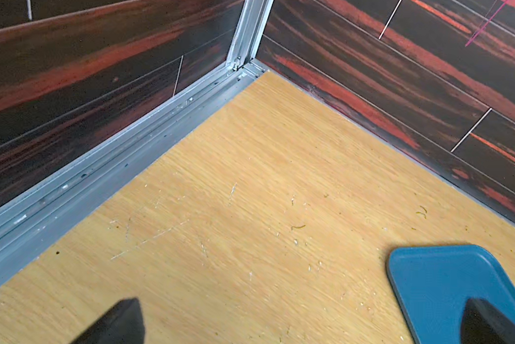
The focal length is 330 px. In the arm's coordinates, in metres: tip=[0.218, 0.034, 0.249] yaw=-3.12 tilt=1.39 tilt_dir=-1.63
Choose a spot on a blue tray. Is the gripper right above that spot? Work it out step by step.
Blue tray: at (437, 276)
Spot straight below the gripper: below the picture
Gap right in the picture ≈ 0.314 m
Gap up in the picture ≈ 0.201 m
Picture right, in the arm's axes = (cos(yaw), sin(yaw)) = (cos(-3.12), sin(-3.12)) = (-1.000, -0.022)
Picture up, in the arm's axes = (-sin(yaw), cos(yaw)) = (0.022, -1.000)
Move = gap right · picture right + gap up · picture up = 0.314 · (-1.000, -0.022) + 0.201 · (0.022, -1.000) = (-0.310, -0.208) m
New position = tip + move = (0.218, 0.034) + (-0.310, -0.208) = (-0.092, -0.174) m
Length of the move = √((-0.310)² + (-0.208)²) = 0.373 m
Lined up (within 0.02 m)? 0.373 ≥ 0.02, so no
